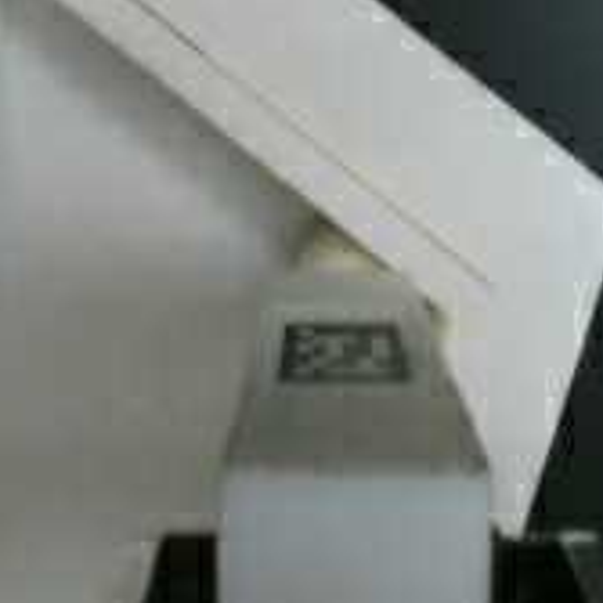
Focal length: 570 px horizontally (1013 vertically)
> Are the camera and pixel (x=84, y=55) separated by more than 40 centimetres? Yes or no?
No
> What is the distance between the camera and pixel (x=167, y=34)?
12.1 centimetres
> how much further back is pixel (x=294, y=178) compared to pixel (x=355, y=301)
2.7 centimetres
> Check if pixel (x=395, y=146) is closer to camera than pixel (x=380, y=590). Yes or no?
No
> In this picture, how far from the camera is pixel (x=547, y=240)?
11.9 centimetres
